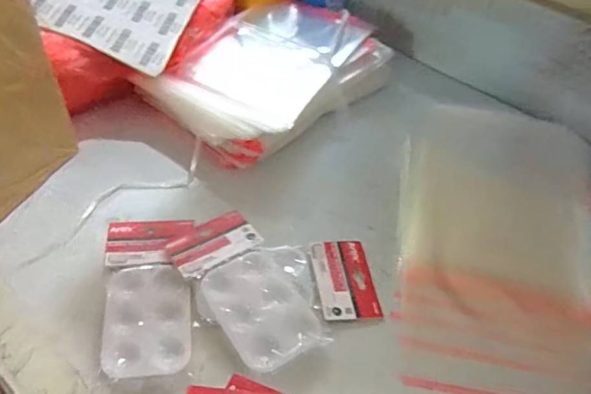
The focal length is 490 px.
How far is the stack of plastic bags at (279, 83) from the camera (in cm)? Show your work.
Edges: (181, 127), (360, 19)
True size ≈ 31.5 cm
Apparent size = √((360 - 181)² + (127 - 19)²) = 209 px
Depth = focal length × true size / apparent size = 490 × 31.5 / 209 = 73.9 cm
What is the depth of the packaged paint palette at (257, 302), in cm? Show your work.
Edges: (211, 218), (292, 361)
True size ≈ 17.3 cm
Apparent size = √((292 - 211)² + (361 - 218)²) = 164 px
Depth = focal length × true size / apparent size = 490 × 17.3 / 164 = 51.7 cm
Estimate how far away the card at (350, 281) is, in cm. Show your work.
Edges: (334, 241), (352, 321)
True size ≈ 9.0 cm
Apparent size = √((352 - 334)² + (321 - 241)²) = 82 px
Depth = focal length × true size / apparent size = 490 × 9.0 / 82 = 53.8 cm
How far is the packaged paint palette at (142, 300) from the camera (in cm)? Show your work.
Edges: (148, 220), (144, 378)
True size ≈ 16.7 cm
Apparent size = √((148 - 144)² + (378 - 220)²) = 158 px
Depth = focal length × true size / apparent size = 490 × 16.7 / 158 = 51.8 cm
